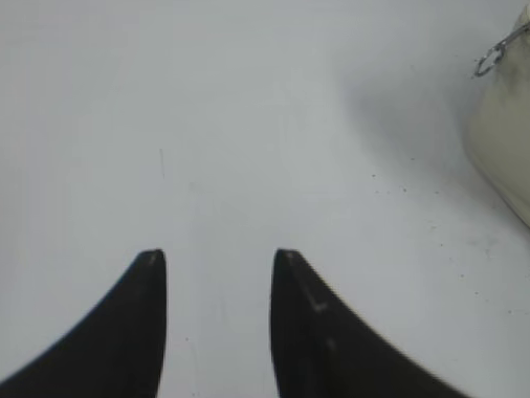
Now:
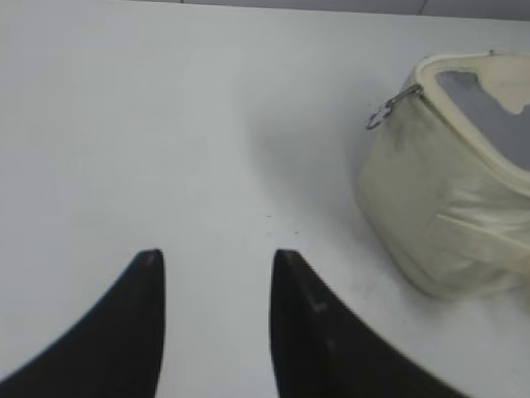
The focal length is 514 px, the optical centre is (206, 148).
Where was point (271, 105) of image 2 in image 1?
[367, 67]
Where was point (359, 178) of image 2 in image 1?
[470, 132]
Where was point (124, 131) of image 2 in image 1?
[220, 103]
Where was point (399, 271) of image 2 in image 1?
[522, 225]
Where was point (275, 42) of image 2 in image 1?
[366, 4]
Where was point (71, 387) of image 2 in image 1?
on the gripper
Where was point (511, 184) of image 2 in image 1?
out of view
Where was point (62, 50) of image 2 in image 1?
[155, 34]
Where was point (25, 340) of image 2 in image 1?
hidden
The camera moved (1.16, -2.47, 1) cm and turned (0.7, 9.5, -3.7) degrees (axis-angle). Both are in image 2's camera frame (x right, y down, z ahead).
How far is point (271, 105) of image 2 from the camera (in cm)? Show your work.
In image 1: (367, 67)
Lens distortion: small
With the camera's turn undone = (367, 67) rotated by (-0.7, -9.5, 3.7) degrees = (282, 84)
Disparity in y = 84 − 105 = -21 px
Pixels from centre = 84 − 148 = -64 px
Depth = (focal length × move down − pixels from centre × move ahead) / disparity = (514 × (-2.47) − (-64) × 1) / (-21) = (-1269.58 − (-64)) / (-21) = -1205.58 / (-21) = 57.4 cm
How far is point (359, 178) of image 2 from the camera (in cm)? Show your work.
In image 1: (470, 132)
Lens distortion: small
With the camera's turn undone = (470, 132) rotated by (-0.7, -9.5, 3.7) degrees = (370, 152)
Disparity in y = 152 − 178 = -26 px
Pixels from centre = 152 − 148 = 4 px
Depth = (focal length × move down − pixels from centre × move ahead) / disparity = (514 × (-2.47) − 4 × 1) / (-26) = (-1269.58 − 4) / (-26) = -1273.58 / (-26) = 49.0 cm
